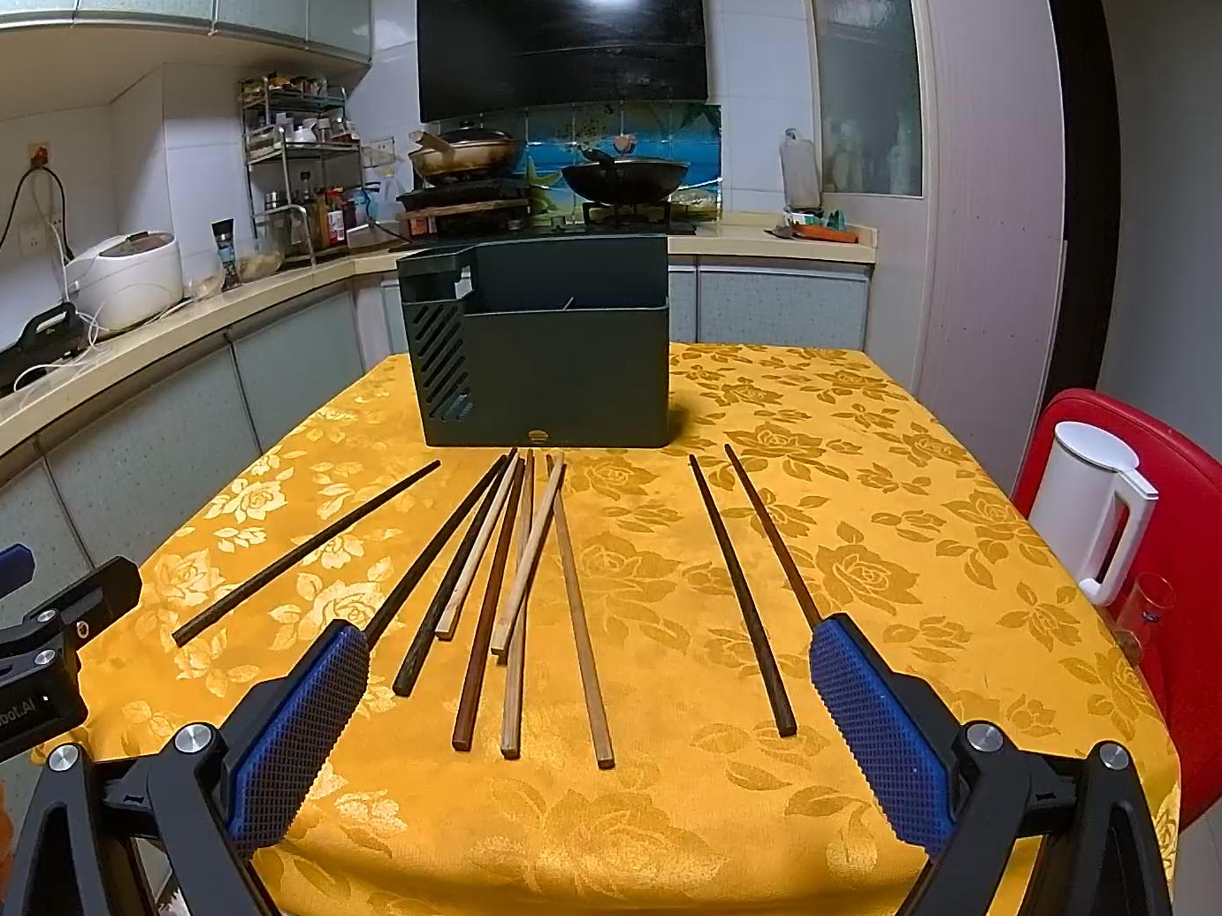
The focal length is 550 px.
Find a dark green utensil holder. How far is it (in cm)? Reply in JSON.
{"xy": [545, 345], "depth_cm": 40.4}
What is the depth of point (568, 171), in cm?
120.1
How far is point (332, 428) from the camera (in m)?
0.52
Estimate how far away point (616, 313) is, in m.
0.39
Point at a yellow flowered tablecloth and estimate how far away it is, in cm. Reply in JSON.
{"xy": [859, 460], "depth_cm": 40.0}
